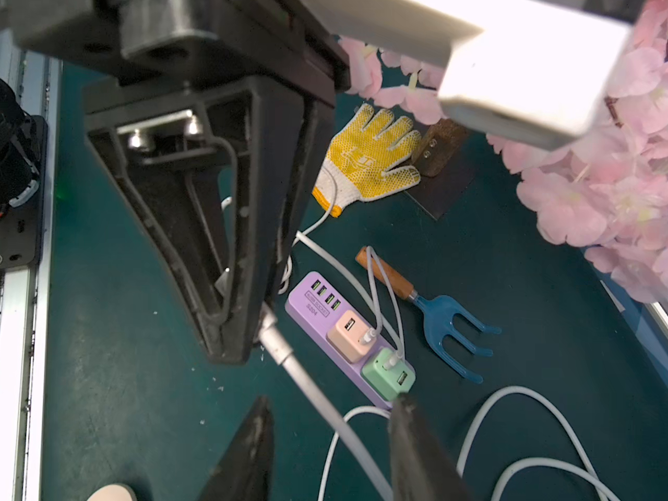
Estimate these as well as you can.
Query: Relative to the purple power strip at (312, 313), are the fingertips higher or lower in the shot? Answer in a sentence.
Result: The fingertips are lower in the shot.
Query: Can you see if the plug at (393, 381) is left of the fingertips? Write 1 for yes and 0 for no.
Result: 0
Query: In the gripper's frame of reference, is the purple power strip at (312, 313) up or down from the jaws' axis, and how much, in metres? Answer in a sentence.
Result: In the end effector's frame, the vertical correction needed to align with the purple power strip at (312, 313) is 0.179 metres down.
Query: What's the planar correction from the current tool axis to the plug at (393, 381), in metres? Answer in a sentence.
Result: Aligning the claw with the plug at (393, 381) in the gripper's frame takes 0.064 metres right and 0.195 metres down.
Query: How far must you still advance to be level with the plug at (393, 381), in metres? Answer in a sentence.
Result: Counting only the direction the gripper points, the plug at (393, 381) is ahead of the jaw tips by 0.177 metres.
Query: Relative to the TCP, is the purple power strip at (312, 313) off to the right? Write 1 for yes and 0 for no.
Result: 0
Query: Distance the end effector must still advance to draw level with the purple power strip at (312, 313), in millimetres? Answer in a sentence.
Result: For the fingertips to be even with the purple power strip at (312, 313), the arm must advance 249 millimetres.
